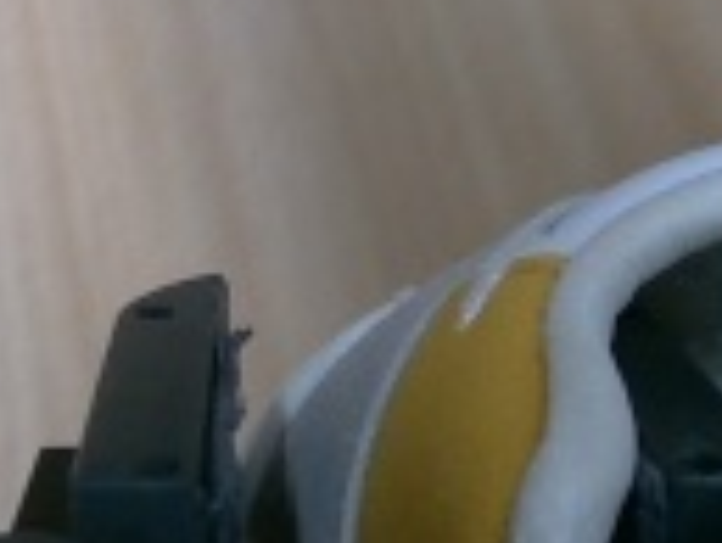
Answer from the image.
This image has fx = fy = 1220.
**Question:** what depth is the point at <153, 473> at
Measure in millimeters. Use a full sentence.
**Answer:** From the lens, the point at <153, 473> is about 73 mm away.

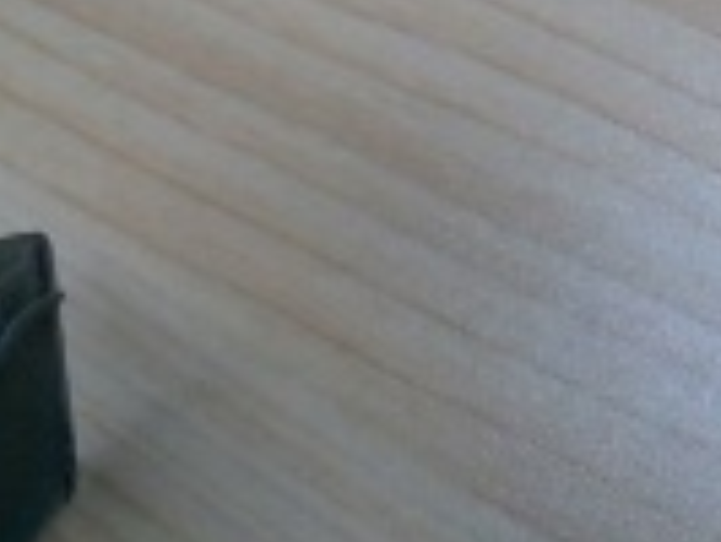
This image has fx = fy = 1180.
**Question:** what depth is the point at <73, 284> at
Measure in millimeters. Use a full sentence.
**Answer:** From the lens, the point at <73, 284> is about 112 mm away.

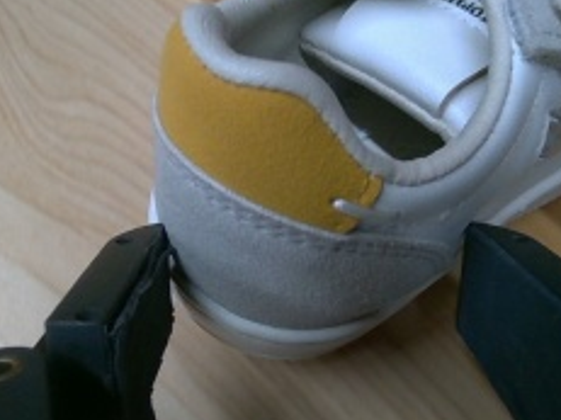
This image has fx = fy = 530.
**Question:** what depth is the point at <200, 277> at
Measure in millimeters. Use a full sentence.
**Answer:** From the lens, the point at <200, 277> is about 91 mm away.

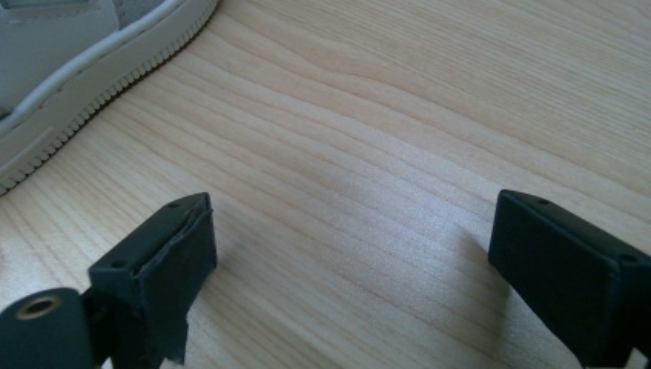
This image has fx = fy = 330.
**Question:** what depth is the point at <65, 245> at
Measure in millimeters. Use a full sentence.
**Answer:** From the lens, the point at <65, 245> is about 102 mm away.

